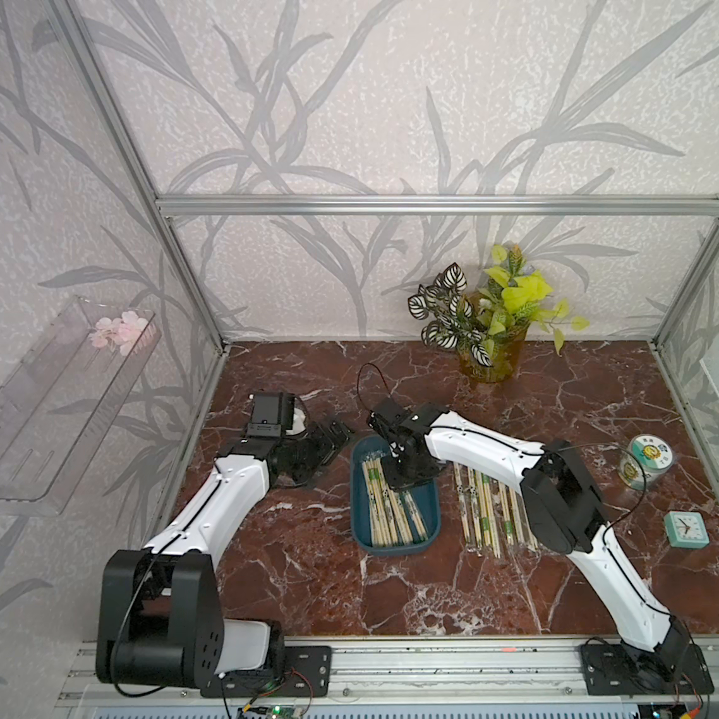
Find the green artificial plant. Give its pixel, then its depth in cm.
(509, 298), 97.9 cm
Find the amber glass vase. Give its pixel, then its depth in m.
(503, 352), 1.184 m
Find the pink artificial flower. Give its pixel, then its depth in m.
(121, 334), 0.777 m
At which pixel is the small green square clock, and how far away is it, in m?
(683, 530), 0.882 m
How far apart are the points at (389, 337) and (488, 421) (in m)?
0.37
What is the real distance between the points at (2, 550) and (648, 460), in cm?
105.7
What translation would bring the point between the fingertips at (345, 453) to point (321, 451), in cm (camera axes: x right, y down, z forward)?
-2.5, -1.9, -9.6
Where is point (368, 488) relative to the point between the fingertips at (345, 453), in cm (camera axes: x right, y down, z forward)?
3.4, 8.1, 6.8
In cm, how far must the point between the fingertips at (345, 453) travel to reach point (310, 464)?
11.8
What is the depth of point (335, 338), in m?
1.25
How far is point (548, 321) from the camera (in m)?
0.99
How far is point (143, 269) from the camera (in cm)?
95.5
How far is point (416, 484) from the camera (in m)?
0.87
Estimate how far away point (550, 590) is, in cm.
83.4
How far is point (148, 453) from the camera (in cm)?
97.2
